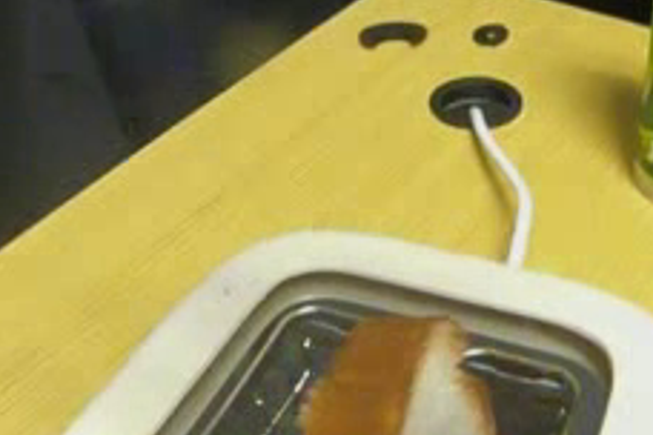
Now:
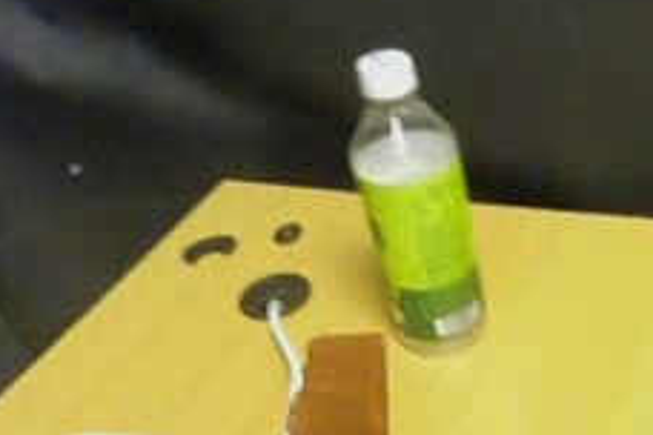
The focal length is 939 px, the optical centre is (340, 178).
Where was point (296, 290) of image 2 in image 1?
[503, 100]
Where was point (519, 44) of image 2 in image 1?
out of view
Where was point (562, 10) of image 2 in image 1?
out of view
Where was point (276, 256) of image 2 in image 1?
[476, 57]
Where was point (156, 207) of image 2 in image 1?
out of view
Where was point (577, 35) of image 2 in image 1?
out of view
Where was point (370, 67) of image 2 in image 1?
out of view
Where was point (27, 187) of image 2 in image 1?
out of view
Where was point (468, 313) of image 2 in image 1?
out of view
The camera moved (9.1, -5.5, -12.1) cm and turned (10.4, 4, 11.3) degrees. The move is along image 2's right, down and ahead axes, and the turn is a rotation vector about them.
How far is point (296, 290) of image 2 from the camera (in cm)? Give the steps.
Same point in image 1: (503, 100)
Lens distortion: too large to triangulate
Depth ≈ 67.9 cm
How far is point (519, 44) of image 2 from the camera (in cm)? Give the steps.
Same point in image 1: out of view, so can't triangulate
Depth ≈ 67.1 cm
